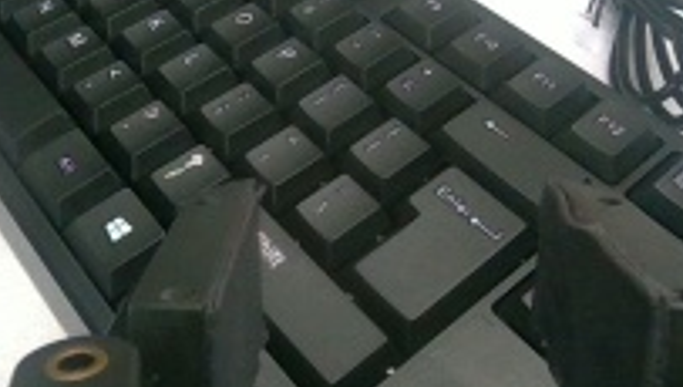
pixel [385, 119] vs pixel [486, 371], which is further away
Pixel [385, 119].
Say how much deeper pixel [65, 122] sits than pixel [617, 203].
8.3cm.
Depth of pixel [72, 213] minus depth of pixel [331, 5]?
-3.5cm.
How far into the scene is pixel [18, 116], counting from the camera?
17.5cm.
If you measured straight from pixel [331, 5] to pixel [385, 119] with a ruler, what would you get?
4.1cm.
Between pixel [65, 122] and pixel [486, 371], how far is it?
11.4cm.
